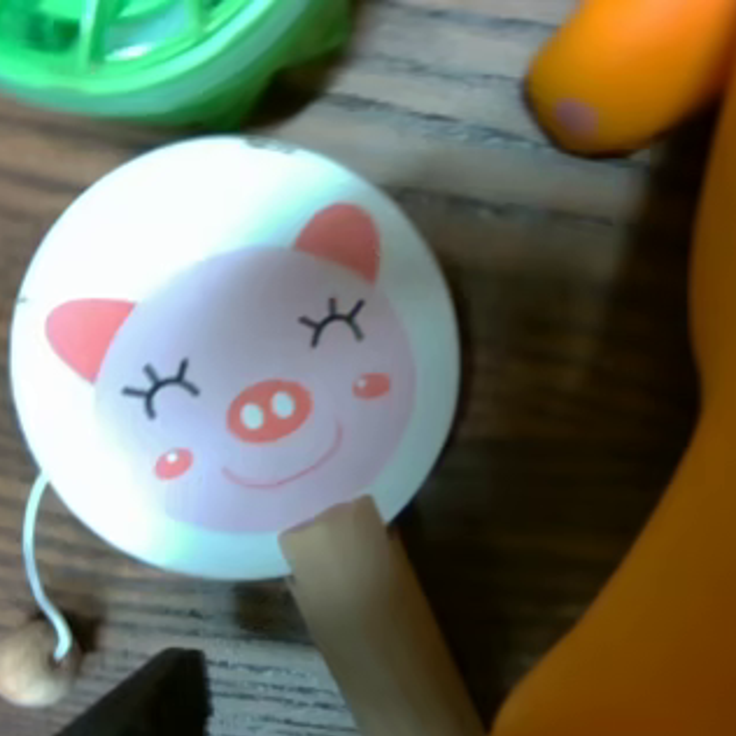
* **true width of the pig-face rattle at (236,359):** 4.8cm
* **depth reading for the green round toy at (164,61):** 7.1cm
